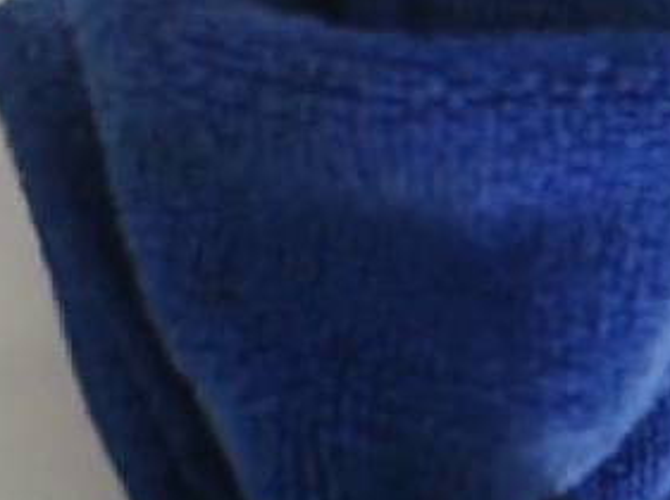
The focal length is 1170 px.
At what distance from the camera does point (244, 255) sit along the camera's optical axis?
8.3 cm

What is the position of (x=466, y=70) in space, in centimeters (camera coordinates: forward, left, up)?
(7.7, -0.9, 1.2)

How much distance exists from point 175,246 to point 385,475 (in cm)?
2.2

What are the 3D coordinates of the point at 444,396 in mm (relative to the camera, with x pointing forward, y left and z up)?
(82, -8, -10)

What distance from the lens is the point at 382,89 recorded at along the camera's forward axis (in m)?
0.076

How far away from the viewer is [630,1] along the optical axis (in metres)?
0.081

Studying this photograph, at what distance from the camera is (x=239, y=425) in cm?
8.5

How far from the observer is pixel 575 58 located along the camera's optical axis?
7.8 centimetres

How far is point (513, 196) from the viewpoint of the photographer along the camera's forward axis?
80 millimetres

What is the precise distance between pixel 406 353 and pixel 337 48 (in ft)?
0.071

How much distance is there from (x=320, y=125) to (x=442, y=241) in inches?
0.47

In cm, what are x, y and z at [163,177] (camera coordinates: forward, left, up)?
(8.3, 1.2, 0.5)

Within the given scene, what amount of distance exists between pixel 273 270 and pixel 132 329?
0.83 inches

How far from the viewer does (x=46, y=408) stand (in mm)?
132

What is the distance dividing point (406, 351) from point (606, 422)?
17mm

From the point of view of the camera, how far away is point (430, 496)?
0.274 feet

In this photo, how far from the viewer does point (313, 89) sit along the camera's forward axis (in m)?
0.077
